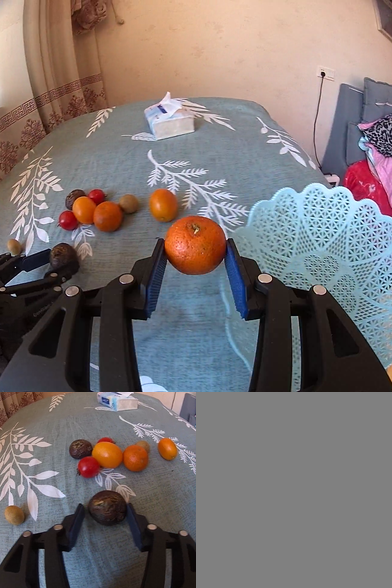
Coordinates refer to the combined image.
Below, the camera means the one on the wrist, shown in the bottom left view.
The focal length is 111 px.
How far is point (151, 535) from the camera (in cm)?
6.8
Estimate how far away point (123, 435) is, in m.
0.220
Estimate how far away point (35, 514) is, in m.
0.116
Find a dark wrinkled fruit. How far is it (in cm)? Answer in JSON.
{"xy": [107, 507], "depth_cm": 10.8}
